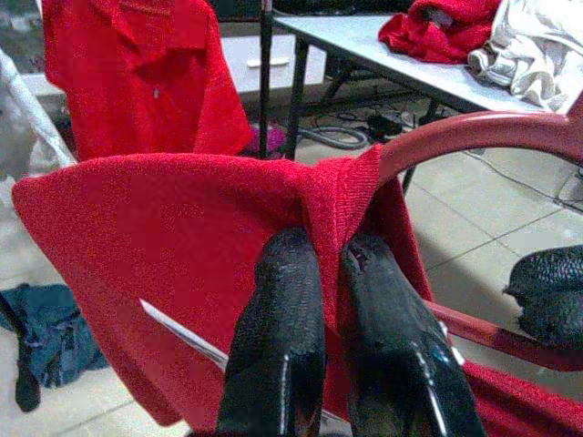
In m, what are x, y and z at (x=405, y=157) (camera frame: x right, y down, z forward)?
(0.027, -0.014, 0.088)

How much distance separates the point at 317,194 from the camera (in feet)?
0.26

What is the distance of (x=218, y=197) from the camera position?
0.10 metres

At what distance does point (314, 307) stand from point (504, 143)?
5.9cm

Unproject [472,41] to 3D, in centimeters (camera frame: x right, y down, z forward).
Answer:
(32.8, -32.1, 67.1)

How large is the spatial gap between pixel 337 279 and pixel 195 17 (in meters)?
0.68

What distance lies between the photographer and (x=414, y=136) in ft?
0.29

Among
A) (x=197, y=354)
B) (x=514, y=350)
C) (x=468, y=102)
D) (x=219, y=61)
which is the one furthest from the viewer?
(x=219, y=61)

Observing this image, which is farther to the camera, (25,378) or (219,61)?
(25,378)

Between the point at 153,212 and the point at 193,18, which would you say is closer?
the point at 153,212

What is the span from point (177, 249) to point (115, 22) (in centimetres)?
70.1

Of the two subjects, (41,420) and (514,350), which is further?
(41,420)

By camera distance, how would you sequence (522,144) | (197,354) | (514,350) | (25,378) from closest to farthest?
(522,144), (514,350), (197,354), (25,378)

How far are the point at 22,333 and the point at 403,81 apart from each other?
1.05 m

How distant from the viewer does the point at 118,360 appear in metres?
0.27

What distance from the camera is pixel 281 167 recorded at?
0.292 feet

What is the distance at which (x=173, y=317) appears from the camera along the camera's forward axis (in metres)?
0.17

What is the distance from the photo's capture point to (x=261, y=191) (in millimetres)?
93

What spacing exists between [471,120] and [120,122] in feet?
2.74

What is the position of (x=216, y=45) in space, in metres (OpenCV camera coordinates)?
(-0.138, -0.307, 0.662)

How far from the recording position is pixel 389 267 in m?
0.07

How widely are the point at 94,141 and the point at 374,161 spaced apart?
887 mm

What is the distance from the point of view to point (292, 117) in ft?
3.36
